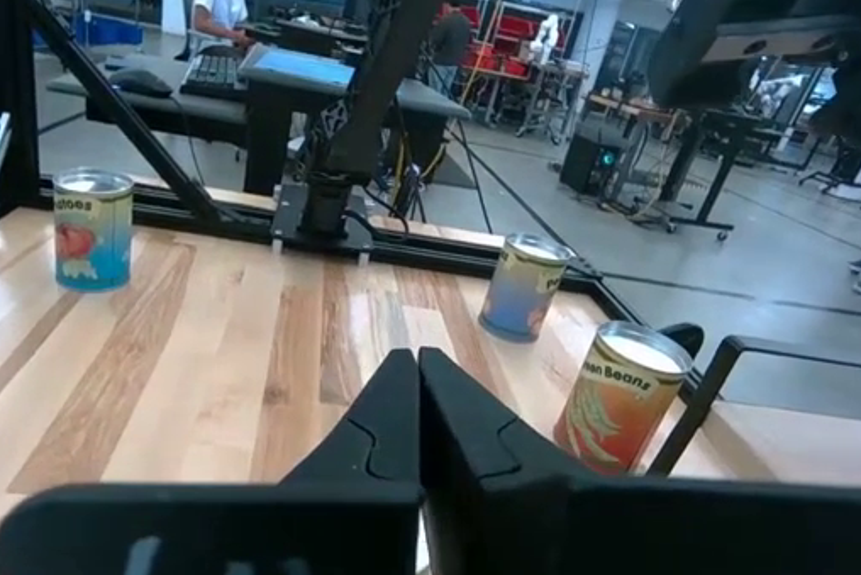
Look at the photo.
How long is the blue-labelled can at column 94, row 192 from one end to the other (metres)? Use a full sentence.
In the real world, the longest dimension of the blue-labelled can at column 94, row 192 is about 0.114 m.
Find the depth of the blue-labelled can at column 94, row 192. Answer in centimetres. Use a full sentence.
Measured from the camera, the blue-labelled can at column 94, row 192 is 48.3 cm away.
